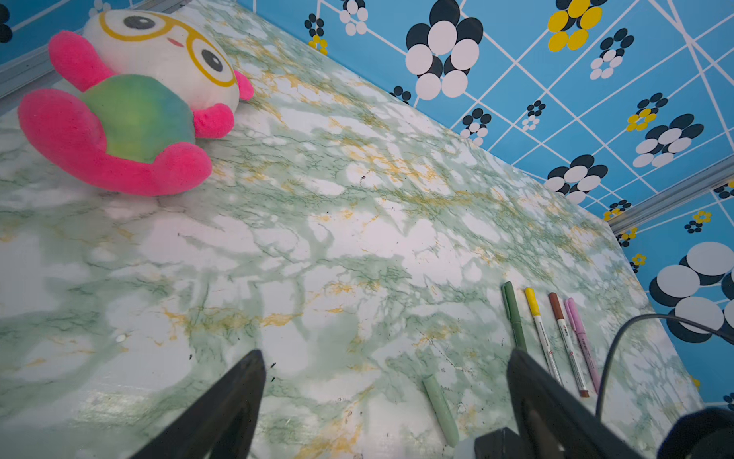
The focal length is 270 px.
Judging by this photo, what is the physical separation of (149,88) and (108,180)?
7.8cm

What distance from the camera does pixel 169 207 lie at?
10.22 inches

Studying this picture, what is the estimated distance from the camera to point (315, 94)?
43.1 centimetres

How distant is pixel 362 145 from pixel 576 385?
45.9 cm

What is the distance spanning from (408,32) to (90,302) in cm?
56.2

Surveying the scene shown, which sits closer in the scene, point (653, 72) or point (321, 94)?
point (321, 94)

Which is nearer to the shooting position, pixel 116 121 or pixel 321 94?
pixel 116 121

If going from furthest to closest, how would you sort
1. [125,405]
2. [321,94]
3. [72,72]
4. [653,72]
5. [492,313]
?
[653,72]
[321,94]
[492,313]
[72,72]
[125,405]

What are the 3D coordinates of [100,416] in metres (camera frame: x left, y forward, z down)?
(0.165, 0.189, 0.108)

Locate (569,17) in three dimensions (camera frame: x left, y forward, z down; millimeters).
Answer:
(-367, 433, -358)

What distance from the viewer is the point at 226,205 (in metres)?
0.284

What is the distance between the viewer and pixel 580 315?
0.464 meters

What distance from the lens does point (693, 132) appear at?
0.553 m

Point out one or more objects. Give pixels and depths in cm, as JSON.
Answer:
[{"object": "pen cap", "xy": [441, 410], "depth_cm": 27.1}]

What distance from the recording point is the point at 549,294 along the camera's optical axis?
0.453 meters

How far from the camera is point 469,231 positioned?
438 mm

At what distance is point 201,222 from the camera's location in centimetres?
26.6

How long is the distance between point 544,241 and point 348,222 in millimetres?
435
